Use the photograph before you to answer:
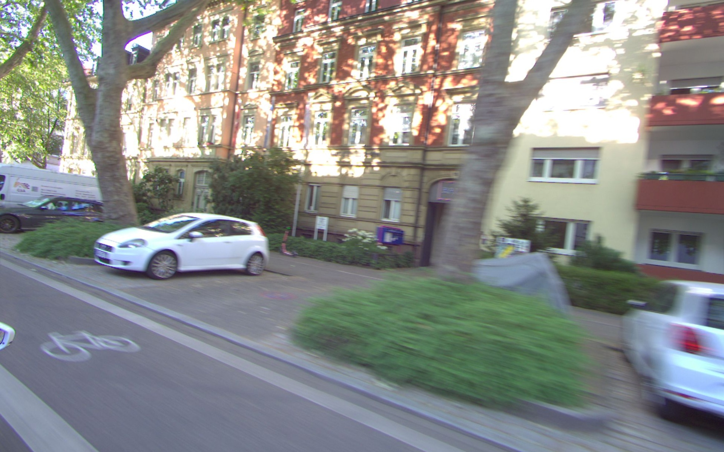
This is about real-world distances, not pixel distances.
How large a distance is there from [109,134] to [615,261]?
1490cm

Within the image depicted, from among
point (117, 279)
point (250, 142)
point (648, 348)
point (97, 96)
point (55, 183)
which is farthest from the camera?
point (250, 142)

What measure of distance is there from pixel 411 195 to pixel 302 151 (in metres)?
5.57

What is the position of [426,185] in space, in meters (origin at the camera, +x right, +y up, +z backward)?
(2.96, 2.30, -17.48)

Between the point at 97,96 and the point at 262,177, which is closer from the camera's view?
the point at 97,96

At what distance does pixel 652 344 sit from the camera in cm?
449

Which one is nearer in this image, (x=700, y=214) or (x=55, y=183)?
(x=700, y=214)

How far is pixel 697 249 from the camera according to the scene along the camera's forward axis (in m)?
16.5

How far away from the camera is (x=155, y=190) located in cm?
2610

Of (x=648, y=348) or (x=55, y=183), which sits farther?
(x=55, y=183)

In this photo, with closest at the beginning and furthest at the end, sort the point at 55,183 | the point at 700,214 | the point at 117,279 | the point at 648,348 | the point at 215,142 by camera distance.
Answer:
1. the point at 648,348
2. the point at 117,279
3. the point at 700,214
4. the point at 55,183
5. the point at 215,142

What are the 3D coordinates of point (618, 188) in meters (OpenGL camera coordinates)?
(9.33, 1.68, -13.61)

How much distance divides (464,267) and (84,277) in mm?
7430

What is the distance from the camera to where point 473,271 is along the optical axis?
566 centimetres

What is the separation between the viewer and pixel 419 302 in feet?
15.9

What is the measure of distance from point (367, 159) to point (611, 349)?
14139 mm

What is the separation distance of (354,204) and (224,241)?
10988 millimetres

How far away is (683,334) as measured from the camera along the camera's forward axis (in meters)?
3.75

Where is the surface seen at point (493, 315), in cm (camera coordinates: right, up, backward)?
(167, -98, -480)

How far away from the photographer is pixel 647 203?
12568 mm

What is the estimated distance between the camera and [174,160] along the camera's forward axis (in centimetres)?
2669

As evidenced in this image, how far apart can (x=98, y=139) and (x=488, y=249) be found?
12.3 meters

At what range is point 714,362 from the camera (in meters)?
3.50
